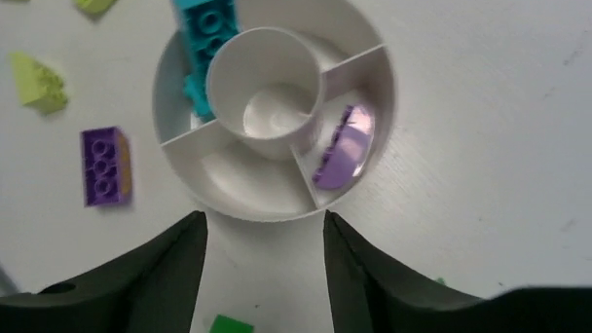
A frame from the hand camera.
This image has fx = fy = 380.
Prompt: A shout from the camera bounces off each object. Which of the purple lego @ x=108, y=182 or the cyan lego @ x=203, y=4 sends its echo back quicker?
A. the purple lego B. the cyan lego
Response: B

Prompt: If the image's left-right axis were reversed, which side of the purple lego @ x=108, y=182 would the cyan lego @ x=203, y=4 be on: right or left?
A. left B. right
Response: A

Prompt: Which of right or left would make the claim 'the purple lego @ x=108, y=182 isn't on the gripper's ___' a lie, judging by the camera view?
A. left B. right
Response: A

